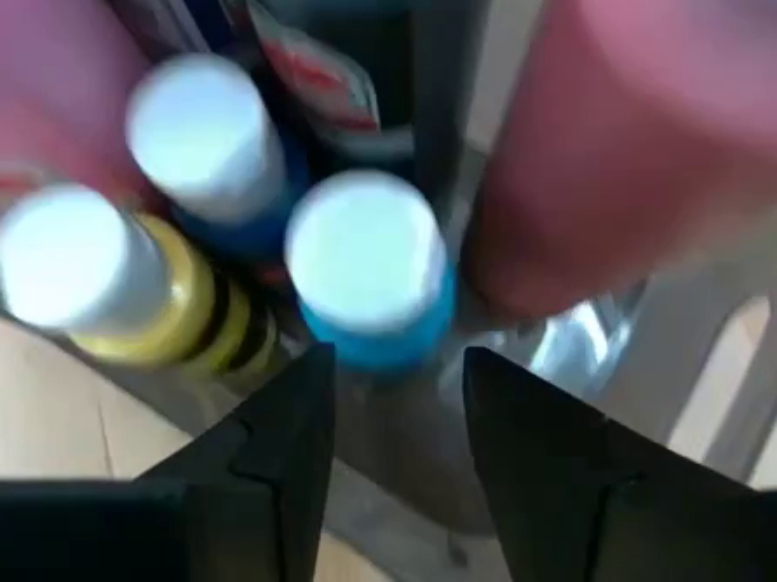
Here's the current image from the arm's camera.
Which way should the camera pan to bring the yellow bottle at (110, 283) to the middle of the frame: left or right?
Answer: left
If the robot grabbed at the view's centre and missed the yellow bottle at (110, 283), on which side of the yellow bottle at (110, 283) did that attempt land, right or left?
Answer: right
